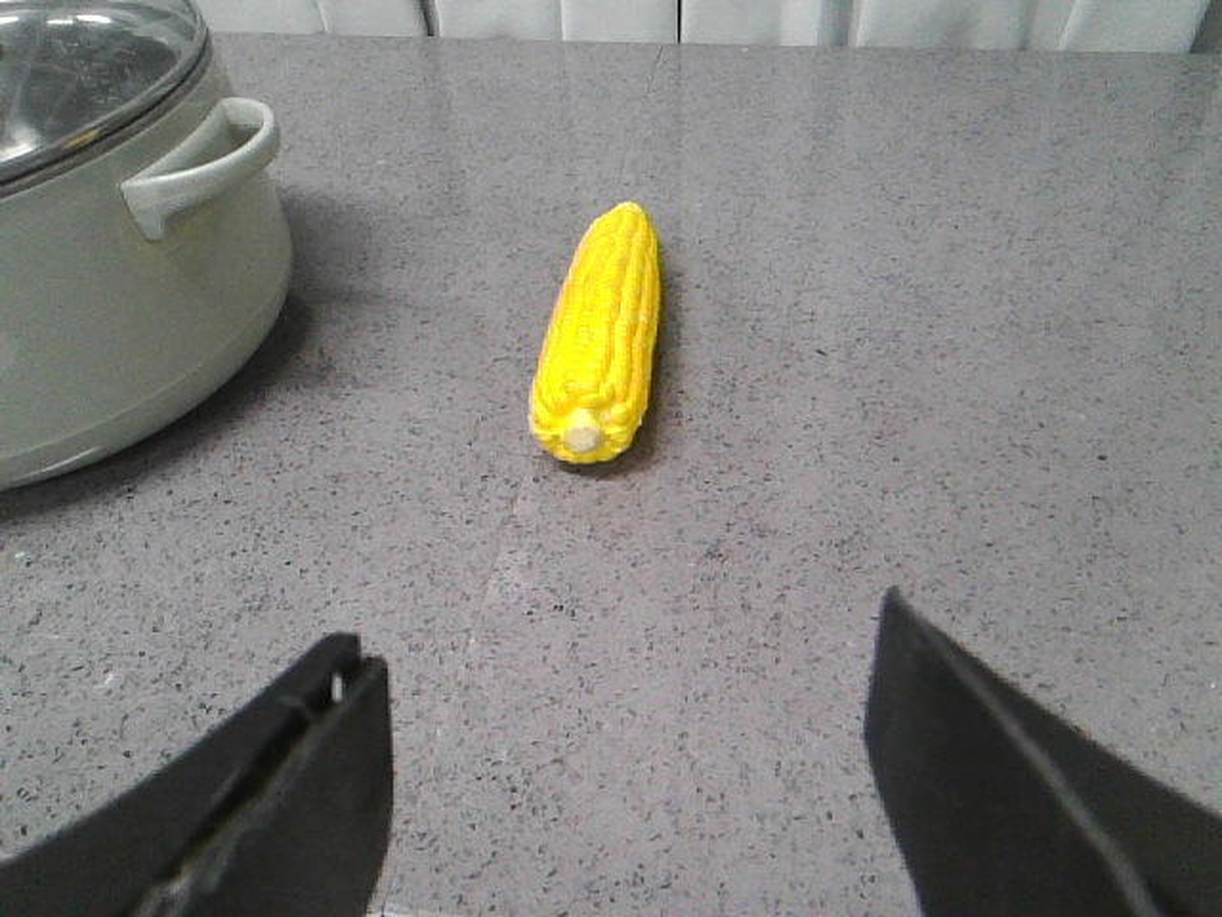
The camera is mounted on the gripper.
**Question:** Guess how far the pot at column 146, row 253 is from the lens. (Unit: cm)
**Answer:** About 36.2 centimeters

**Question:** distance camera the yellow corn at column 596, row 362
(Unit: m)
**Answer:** About 0.375 meters

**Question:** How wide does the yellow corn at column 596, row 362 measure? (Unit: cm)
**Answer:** About 4.5 centimeters

